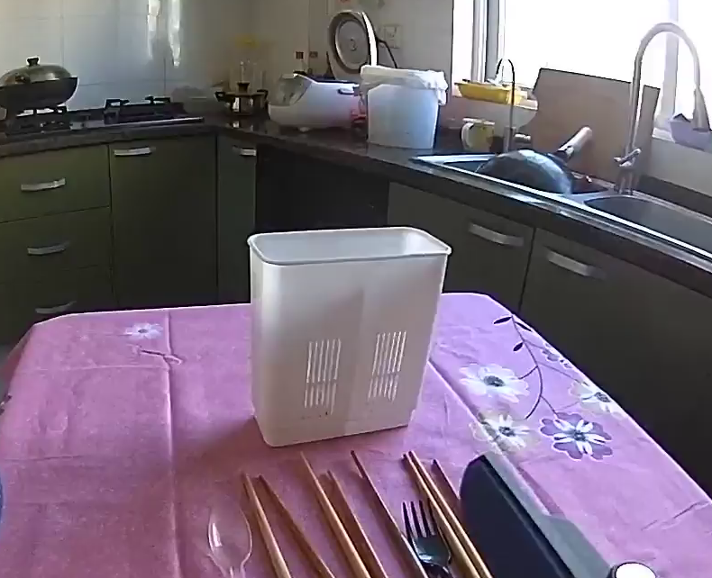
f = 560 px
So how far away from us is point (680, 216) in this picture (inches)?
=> roughly 43.3 in
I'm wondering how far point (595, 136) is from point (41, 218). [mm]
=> roughly 1661 mm
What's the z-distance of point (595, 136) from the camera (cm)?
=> roughly 132.1 cm
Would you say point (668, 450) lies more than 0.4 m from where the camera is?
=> yes
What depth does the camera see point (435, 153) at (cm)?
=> roughly 142.7 cm
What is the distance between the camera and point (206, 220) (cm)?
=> roughly 196.5 cm
